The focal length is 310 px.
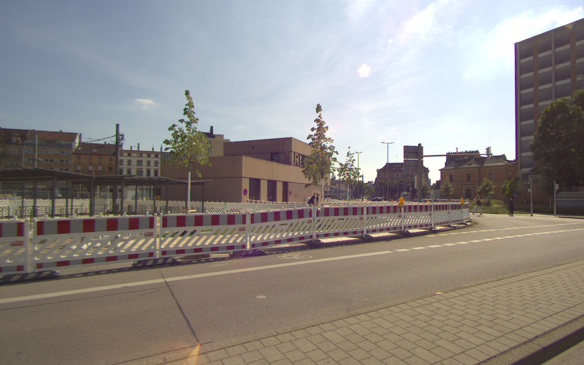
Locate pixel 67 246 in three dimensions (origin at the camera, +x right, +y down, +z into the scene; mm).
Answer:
(-6302, 1734, 8884)

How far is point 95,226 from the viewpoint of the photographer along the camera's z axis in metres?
6.38

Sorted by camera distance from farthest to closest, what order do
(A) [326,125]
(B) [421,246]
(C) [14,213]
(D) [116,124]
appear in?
(D) [116,124] > (C) [14,213] > (A) [326,125] > (B) [421,246]

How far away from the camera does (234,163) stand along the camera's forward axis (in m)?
25.5

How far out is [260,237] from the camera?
1034 cm

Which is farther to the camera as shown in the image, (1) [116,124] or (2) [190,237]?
(1) [116,124]

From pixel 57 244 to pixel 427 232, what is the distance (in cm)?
1259

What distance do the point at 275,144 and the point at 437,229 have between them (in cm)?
2340

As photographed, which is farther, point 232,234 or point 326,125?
point 326,125

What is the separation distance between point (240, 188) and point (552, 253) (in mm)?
20671

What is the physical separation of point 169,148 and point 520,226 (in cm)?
1603

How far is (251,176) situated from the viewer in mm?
27167

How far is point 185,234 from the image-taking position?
38.1 ft

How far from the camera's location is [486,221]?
690 inches

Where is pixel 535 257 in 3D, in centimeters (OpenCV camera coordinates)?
(551, 162, 694)

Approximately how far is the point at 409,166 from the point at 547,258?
22.3 meters

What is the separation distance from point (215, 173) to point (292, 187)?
402 inches

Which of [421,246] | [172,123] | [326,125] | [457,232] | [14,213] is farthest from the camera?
[14,213]

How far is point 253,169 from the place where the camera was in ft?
88.5

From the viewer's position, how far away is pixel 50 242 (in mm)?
11048

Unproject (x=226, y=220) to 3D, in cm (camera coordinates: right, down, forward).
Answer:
(-165, 92, 782)

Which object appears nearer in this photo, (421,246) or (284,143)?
(421,246)

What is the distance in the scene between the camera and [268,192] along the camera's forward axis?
24628mm
